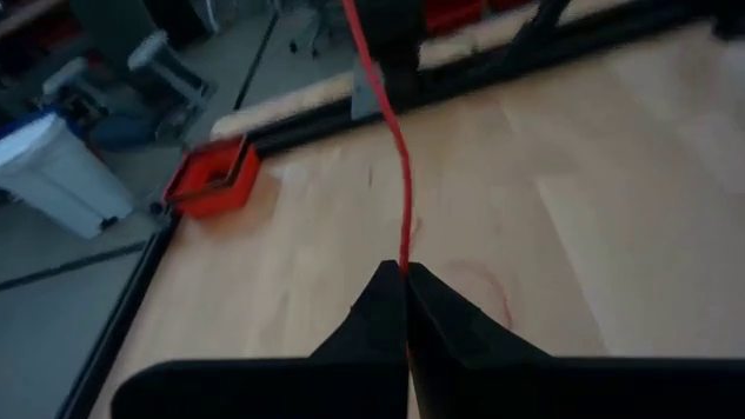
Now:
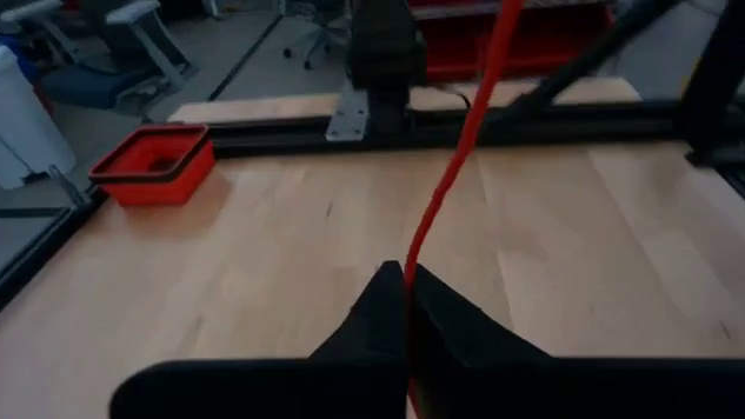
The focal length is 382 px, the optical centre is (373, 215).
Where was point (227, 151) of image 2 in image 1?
[268, 149]
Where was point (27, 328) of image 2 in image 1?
[155, 332]
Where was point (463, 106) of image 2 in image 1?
[471, 49]
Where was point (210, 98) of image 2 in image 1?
[235, 109]
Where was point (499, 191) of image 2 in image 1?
[524, 120]
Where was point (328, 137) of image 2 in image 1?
[353, 114]
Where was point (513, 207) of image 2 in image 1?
[541, 132]
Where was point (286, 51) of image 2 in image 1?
[291, 45]
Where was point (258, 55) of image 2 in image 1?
[266, 57]
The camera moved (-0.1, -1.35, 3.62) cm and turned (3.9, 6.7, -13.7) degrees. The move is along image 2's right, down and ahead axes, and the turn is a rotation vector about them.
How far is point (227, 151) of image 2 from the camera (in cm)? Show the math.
In image 1: (268, 149)
Lens distortion: small
Corrected for the turn = (268, 149) rotated by (-3.9, -6.7, 13.7) degrees = (236, 144)
Parallax in x = 236 − 227 = 9 px, too small to triangulate
Estimated depth ≈ 52.1 cm
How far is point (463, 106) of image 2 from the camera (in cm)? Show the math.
In image 1: (471, 49)
Lens distortion: small
Corrected for the turn = (471, 49) rotated by (-3.9, -6.7, 13.7) degrees = (455, 104)
Parallax in x = 455 − 463 = -8 px, too small to triangulate
Estimated depth ≈ 52.6 cm
